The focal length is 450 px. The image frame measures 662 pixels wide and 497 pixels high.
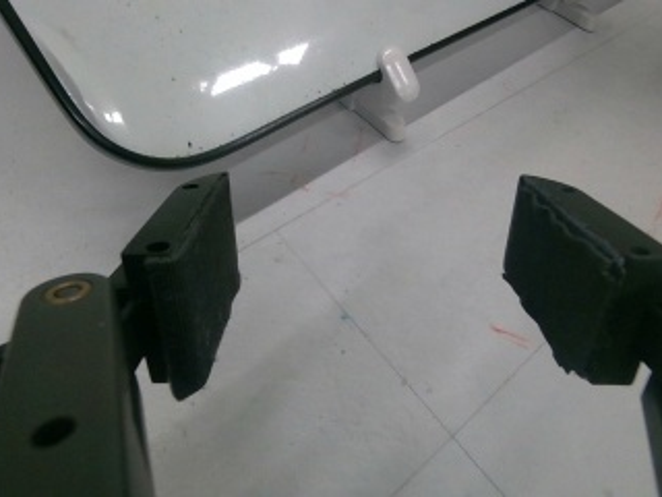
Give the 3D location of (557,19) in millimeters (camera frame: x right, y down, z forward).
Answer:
(142, -143, 274)

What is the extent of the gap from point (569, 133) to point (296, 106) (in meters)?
0.14

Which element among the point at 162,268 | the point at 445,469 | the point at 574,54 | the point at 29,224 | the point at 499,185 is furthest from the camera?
the point at 574,54

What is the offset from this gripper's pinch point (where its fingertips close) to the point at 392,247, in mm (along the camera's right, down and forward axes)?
(15, 4, 64)

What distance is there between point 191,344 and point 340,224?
0.10 metres

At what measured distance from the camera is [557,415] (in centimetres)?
14.1

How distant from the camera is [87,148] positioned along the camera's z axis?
7.31 inches

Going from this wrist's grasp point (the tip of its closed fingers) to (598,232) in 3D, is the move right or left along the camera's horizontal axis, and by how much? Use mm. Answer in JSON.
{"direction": "right", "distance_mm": 40}

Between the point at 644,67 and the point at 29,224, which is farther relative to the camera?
the point at 644,67

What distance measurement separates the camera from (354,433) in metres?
0.13

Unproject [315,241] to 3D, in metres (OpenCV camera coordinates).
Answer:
(-0.006, -0.003, 0.170)

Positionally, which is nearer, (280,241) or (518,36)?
(280,241)

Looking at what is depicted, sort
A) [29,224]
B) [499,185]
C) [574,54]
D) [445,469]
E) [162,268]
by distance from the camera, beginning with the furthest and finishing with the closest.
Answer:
[574,54] → [499,185] → [29,224] → [445,469] → [162,268]

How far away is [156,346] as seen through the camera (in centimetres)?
8.3

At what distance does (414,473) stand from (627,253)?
0.292ft

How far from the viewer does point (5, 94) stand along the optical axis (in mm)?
197

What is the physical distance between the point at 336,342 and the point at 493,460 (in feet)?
0.19

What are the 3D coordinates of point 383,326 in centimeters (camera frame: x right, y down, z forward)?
(1.8, 2.7, 15.3)

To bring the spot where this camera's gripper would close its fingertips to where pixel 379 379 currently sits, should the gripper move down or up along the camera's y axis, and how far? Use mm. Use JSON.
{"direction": "down", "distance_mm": 46}

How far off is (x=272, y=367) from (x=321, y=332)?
0.065 ft

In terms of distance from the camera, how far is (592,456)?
135mm

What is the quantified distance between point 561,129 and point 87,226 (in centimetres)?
21.6

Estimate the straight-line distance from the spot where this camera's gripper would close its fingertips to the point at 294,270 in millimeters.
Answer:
60

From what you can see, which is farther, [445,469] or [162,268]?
[445,469]

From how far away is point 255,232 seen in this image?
0.17 metres

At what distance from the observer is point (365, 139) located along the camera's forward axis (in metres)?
0.20

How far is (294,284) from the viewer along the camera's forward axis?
0.16 metres
